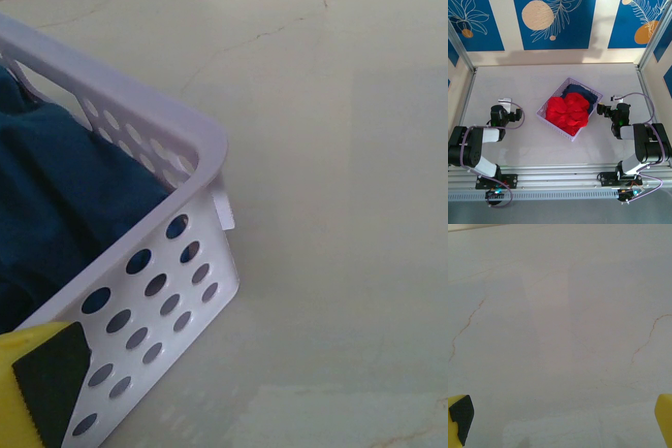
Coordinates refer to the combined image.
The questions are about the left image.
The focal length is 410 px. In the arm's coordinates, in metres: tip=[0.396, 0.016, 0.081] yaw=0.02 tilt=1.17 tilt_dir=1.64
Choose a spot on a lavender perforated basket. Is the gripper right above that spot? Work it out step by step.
Lavender perforated basket: pixel (104, 81)
Where the gripper would land: (302, 413)
Gap right in the picture ≈ -0.063 m
Gap up in the picture ≈ 0.090 m
Picture right, in the arm's axes = (cos(yaw), sin(yaw)) = (cos(0.02), sin(0.02)) = (1.000, 0.020)
Picture up, in the arm's axes = (-sin(yaw), cos(yaw)) = (-0.020, 1.000)
Move = gap right × picture right + gap up × picture up = -0.063 × (1.000, 0.020) + 0.090 × (-0.020, 1.000) = (-0.065, 0.089) m
Target = tip + move = (0.396, 0.016) + (-0.065, 0.089) = (0.331, 0.105) m
Length of the move = √((-0.065)² + 0.089²) = 0.110 m
Lined up (within 0.02 m)? 0.110 ≥ 0.02, so no
